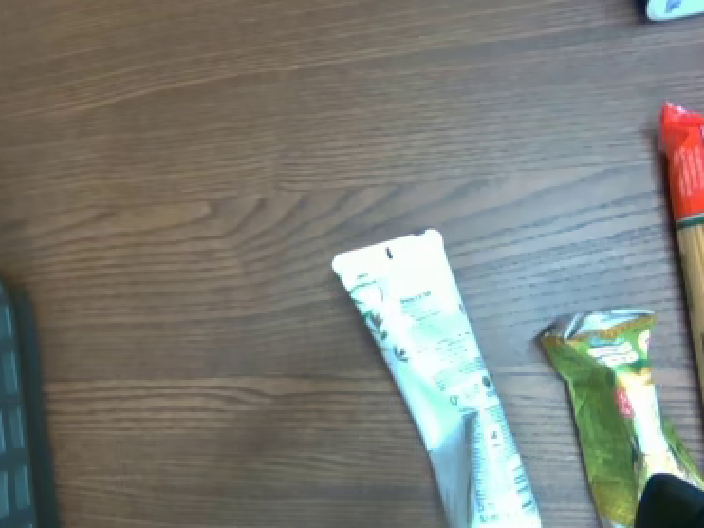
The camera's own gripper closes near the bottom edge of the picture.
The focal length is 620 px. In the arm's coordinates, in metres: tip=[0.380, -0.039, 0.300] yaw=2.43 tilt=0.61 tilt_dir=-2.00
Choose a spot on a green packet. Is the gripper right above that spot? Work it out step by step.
Green packet: at (594, 342)
Spot straight below the gripper: (391, 404)
Gap right in the image ≈ 0.109 m
Gap up in the image ≈ 0.036 m
Image right, in the arm's axes = (cos(yaw), sin(yaw)) = (cos(2.43), sin(2.43)) = (-0.757, 0.653)
Image up, in the arm's axes = (-sin(yaw), cos(yaw)) = (-0.653, -0.757)
Move = gap right × image right + gap up × image up = 0.109 × (-0.757, 0.653) + 0.036 × (-0.653, -0.757) = (-0.106, 0.044) m
Goal = tip + move = (0.380, -0.039) + (-0.106, 0.044) = (0.274, 0.005) m
Length of the move = √((-0.106)² + 0.044²) = 0.115 m
Lined up (within 0.02 m)? 0.115 ≥ 0.02, so no
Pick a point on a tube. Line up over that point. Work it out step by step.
Tube: at (397, 276)
Spot straight below the gripper: (391, 404)
Gap right in the image ≈ 0.006 m
Gap up in the image ≈ 0.077 m
Image right, in the arm's axes = (cos(yaw), sin(yaw)) = (cos(2.43), sin(2.43)) = (-0.757, 0.653)
Image up, in the arm's axes = (-sin(yaw), cos(yaw)) = (-0.653, -0.757)
Move = gap right × image right + gap up × image up = 0.006 × (-0.757, 0.653) + 0.077 × (-0.653, -0.757) = (-0.055, -0.054) m
Goal = tip + move = (0.380, -0.039) + (-0.055, -0.054) = (0.325, -0.093) m
Length of the move = √((-0.055)² + (-0.054)²) = 0.077 m
Already lined up (within 0.02 m)? 0.077 ≥ 0.02, so no
